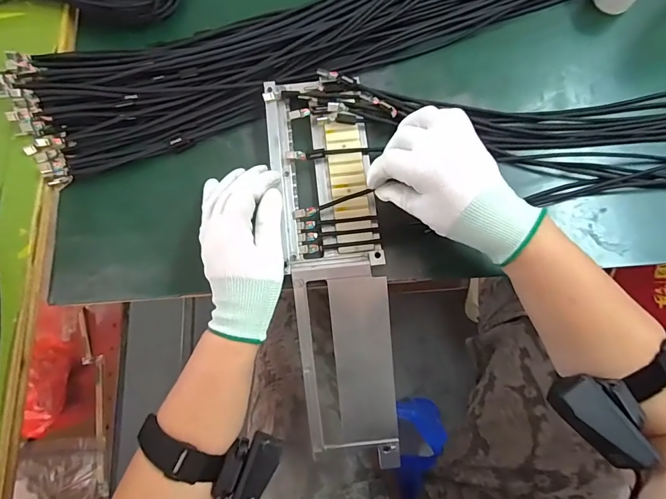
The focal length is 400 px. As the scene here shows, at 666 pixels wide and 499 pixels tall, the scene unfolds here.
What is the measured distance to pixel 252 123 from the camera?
16.30 inches

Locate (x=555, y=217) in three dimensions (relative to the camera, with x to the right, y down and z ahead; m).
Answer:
(0.220, -0.032, 0.398)

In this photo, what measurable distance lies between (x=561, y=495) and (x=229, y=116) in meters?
0.482

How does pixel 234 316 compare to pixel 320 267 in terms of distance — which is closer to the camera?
pixel 234 316

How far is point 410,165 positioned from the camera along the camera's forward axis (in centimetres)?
31.6

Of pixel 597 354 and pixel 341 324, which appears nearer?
pixel 597 354

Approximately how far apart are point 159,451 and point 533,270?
324 mm

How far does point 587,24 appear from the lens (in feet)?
1.461

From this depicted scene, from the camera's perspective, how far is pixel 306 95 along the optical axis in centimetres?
40.4

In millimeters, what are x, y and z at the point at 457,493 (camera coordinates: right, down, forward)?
(133, 262, 428)

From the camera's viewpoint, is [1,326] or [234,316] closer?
[234,316]

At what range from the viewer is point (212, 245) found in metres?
0.331

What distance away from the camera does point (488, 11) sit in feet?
1.416

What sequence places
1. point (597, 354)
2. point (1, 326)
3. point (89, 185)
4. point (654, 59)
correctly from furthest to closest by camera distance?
1. point (654, 59)
2. point (89, 185)
3. point (1, 326)
4. point (597, 354)

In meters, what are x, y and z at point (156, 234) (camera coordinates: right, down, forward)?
(-0.180, -0.015, 0.398)

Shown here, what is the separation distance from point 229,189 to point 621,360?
0.338 meters

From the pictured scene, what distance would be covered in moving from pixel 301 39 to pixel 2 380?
434 millimetres

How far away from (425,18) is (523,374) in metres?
0.385

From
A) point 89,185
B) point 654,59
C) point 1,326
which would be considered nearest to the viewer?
point 1,326

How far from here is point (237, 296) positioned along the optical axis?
32.1cm

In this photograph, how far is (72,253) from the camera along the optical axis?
0.388 meters

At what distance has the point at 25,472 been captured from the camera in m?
0.623

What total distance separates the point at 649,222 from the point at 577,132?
4.36 inches
